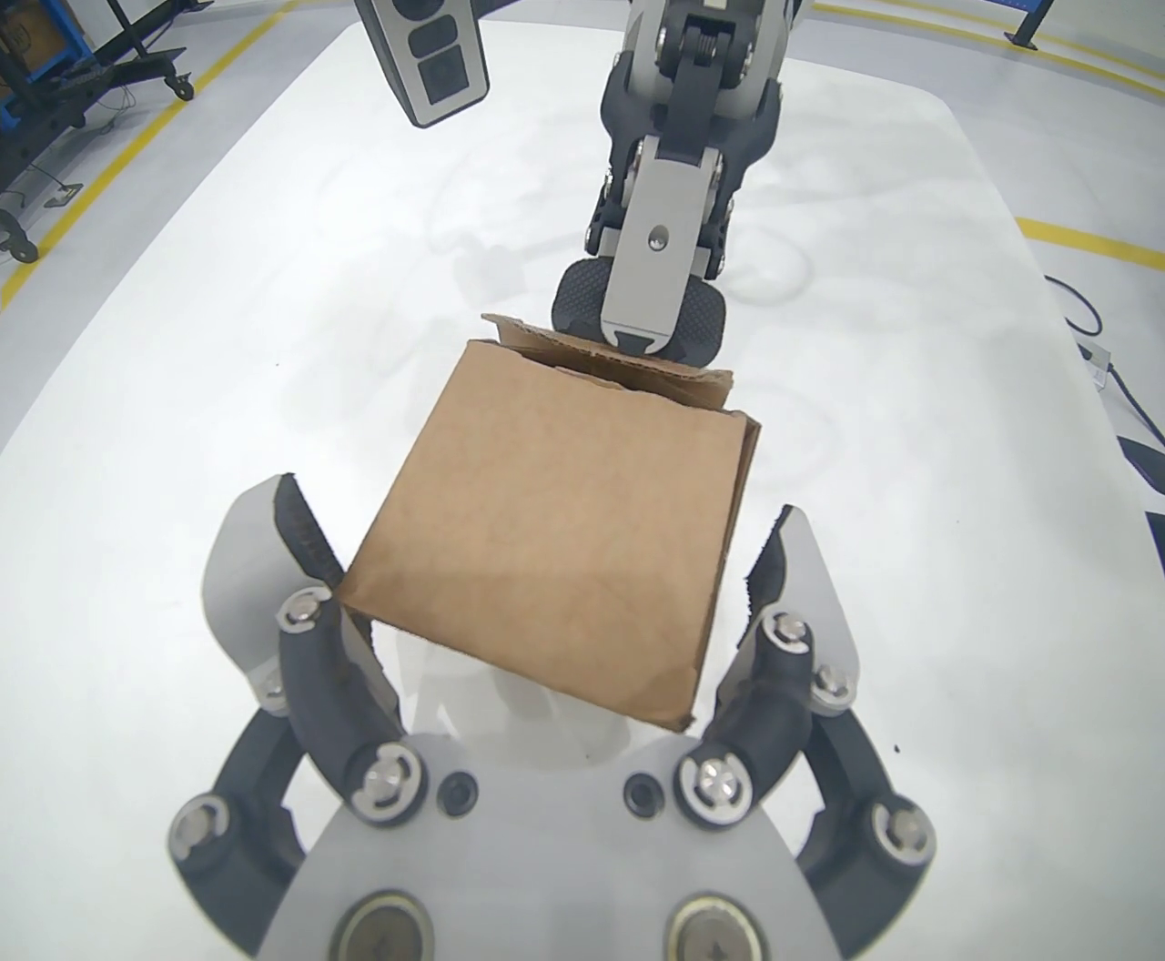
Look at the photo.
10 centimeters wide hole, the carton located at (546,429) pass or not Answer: yes
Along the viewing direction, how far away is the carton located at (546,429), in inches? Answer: about 4.5 inches
